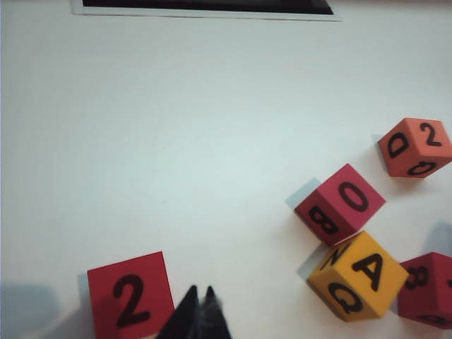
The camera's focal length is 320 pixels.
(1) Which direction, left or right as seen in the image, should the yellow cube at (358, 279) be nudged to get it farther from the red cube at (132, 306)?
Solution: Right.
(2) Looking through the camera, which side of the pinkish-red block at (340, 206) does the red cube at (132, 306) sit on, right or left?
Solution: Left.
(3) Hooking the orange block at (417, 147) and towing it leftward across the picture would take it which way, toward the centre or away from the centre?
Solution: Toward the centre.
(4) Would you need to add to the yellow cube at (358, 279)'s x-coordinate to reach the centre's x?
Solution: No.
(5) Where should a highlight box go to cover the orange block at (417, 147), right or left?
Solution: Right.
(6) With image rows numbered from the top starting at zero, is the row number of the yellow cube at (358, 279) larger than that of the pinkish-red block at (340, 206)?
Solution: Yes.
